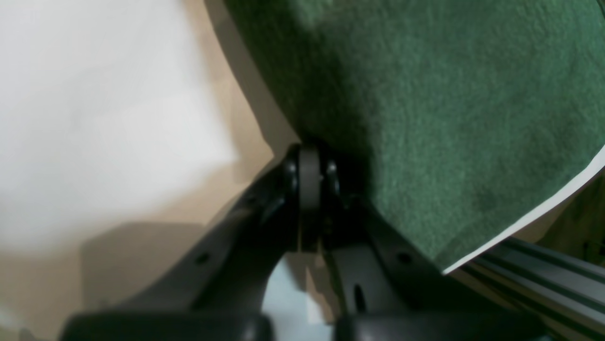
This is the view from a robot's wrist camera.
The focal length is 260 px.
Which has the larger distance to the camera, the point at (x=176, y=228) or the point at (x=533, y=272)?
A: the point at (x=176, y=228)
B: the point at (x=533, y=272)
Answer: B
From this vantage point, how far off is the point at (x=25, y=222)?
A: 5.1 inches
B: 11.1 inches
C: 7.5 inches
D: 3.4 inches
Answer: D
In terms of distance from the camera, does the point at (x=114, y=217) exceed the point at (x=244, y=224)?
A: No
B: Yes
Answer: B
